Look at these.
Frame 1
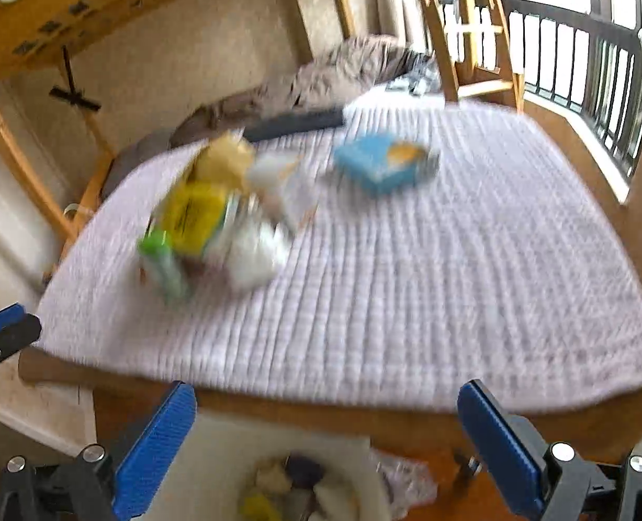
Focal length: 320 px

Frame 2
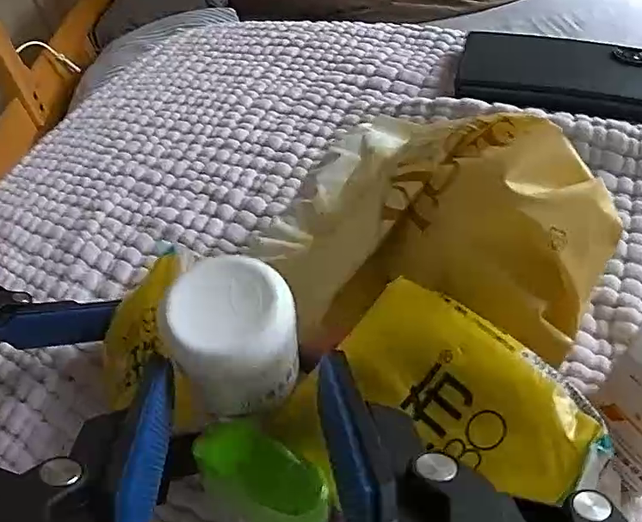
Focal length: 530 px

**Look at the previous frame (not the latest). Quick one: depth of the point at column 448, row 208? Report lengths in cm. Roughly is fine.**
25 cm.

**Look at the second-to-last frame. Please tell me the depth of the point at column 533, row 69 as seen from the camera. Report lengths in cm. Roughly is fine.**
151 cm.

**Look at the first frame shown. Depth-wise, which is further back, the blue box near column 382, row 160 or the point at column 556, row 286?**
The blue box near column 382, row 160.

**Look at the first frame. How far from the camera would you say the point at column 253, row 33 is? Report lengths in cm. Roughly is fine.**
201 cm.

